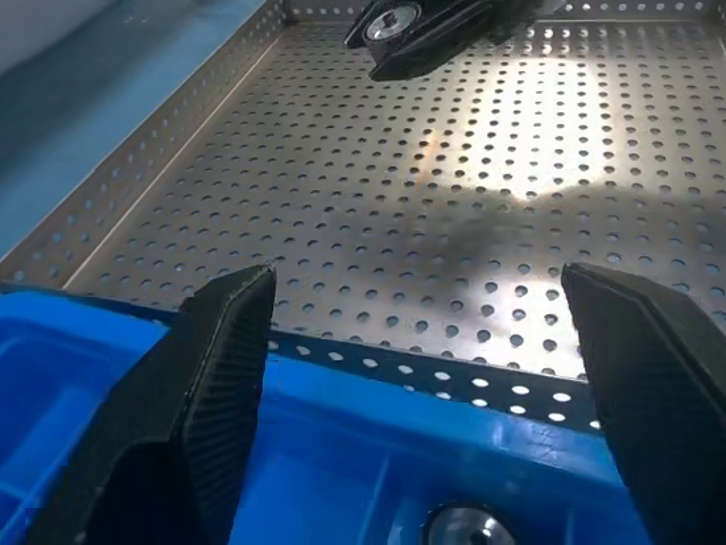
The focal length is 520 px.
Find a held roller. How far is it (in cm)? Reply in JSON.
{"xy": [395, 24], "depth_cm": 29.0}
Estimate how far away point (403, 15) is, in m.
0.290
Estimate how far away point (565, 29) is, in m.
0.447
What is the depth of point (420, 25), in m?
0.280
